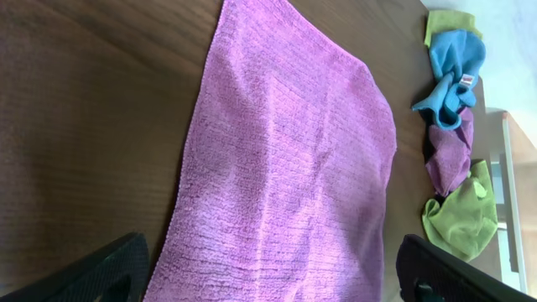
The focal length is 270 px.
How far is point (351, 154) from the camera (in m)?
0.342
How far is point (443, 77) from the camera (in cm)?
56.7
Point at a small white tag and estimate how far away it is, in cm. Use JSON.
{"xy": [466, 80], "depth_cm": 55.9}
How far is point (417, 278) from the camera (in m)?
0.083
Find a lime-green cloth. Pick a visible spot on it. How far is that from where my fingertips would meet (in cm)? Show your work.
Where the fingertips would meet: at (268, 248), depth ~ 9.5 cm
Lime-green cloth: at (459, 222), depth ~ 46.5 cm
Forward = object depth - fingertip depth = 46.5 - 9.5 = 37.0 cm
Right of the fingertips ~ 32.6 cm
Down from the fingertips ~ 8.9 cm
Straight-line distance = sqrt(forward**2 + right**2 + down**2) = sqrt(37.0**2 + 32.6**2 + 8.9**2) = 50.1 cm
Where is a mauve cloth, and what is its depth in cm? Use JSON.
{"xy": [274, 235], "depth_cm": 24.7}
